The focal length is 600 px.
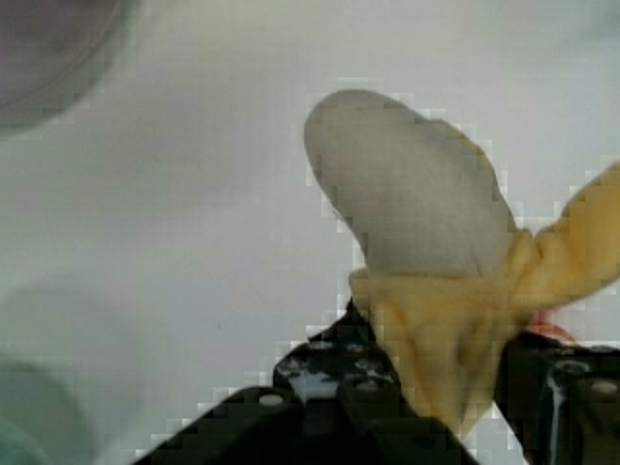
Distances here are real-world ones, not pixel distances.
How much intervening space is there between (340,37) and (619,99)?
0.18 m

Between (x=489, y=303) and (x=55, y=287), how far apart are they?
0.32 metres

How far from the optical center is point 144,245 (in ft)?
1.27

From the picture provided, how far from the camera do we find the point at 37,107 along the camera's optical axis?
1.297 ft

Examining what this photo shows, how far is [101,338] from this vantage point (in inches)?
15.13

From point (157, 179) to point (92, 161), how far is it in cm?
4.6

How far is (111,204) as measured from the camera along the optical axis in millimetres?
390

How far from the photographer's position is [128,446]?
1.241ft

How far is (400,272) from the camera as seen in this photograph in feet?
0.49

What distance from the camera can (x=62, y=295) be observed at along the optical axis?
38.7 centimetres

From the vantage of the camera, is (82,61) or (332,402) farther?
(82,61)

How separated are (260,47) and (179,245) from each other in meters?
0.14

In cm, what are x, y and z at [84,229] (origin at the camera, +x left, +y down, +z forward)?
(14.7, -0.2, 38.9)

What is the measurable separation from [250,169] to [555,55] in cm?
20.3

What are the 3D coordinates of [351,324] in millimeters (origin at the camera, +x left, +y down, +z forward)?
(-10, 23, 148)

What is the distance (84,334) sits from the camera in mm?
385

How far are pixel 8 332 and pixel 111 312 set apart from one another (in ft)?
0.22

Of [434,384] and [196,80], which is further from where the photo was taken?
[196,80]

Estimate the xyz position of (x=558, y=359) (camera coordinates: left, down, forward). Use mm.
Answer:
(-54, 27, 129)

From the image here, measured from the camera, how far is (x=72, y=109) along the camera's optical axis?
394 millimetres

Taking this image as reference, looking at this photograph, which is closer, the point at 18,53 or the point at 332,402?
the point at 332,402
